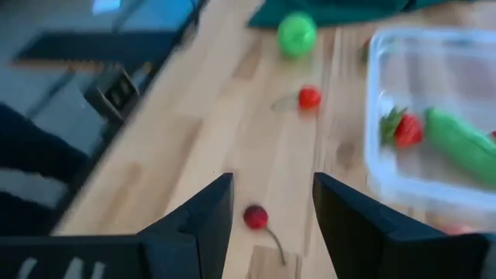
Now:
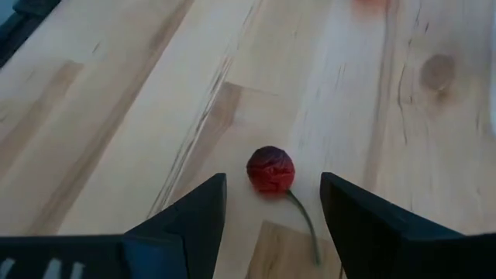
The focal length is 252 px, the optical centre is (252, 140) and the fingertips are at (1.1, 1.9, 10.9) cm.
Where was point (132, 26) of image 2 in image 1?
[170, 138]
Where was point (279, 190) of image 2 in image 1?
[261, 227]
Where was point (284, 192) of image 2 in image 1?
[263, 228]
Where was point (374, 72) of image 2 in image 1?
[310, 155]
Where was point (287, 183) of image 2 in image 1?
[265, 223]
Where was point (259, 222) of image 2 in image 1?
[251, 246]
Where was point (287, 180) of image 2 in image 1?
[265, 221]
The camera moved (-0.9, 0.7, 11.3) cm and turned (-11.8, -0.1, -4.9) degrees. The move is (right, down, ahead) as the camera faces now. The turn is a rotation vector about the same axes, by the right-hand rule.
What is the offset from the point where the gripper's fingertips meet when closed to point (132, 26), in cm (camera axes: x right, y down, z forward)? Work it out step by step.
In image 1: (170, 138)
Lens distortion: small
Without the rotation = (170, 138) rotated by (11.8, 0.1, 4.9) degrees = (171, 78)
Shift in y = 78 − 26 = 52 px
Pixels from centre = 78 − 140 = -62 px
Depth = (focal length × move down − pixels from centre × move ahead) / shift = (252 × 0.7 − (-62) × 11.3) / 52 = (176.4 − (-700.6)) / 52 = 877 / 52 = 16.9 cm
Right of the camera = (x − centre x) × depth / focal length = (132 − 252) × 16.9 / 252 = -8.0 cm
Down from the camera = (y − centre y) × depth / focal length = (26 − 140) × 16.9 / 252 = -7.6 cm
Offset = (right, down, depth) − fingertips = (-8.0, -7.6, 16.9) − (1.1, 1.9, 10.9) = (-9.1, -9.5, 6.0) cm
Between the fingers? no
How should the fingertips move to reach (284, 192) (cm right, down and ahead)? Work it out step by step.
In image 1: (263, 228)
Lens distortion: small
Without the rotation = (263, 228) rotated by (11.8, 0.1, 4.9) degrees = (258, 174)
Shift in x = 258 − 284 = -26 px
Pixels from centre = 258 − 252 = 6 px
Depth = (focal length × move right − pixels from centre × move ahead) / shift = (252 × (-0.9) − 6 × 11.3) / (-26) = (-226.8 − 67.8) / (-26) = -294.6 / (-26) = 11.3 cm
Right of the camera = (x − centre x) × depth / focal length = (284 − 252) × 11.3 / 252 = 1.4 cm
Down from the camera = (y − centre y) × depth / focal length = (192 − 140) × 11.3 / 252 = 2.3 cm
Offset = (right, down, depth) − fingertips = (1.4, 2.3, 11.3) − (1.1, 1.9, 10.9) = (0.3, 0.4, 0.4) cm
Between the fingers? yes
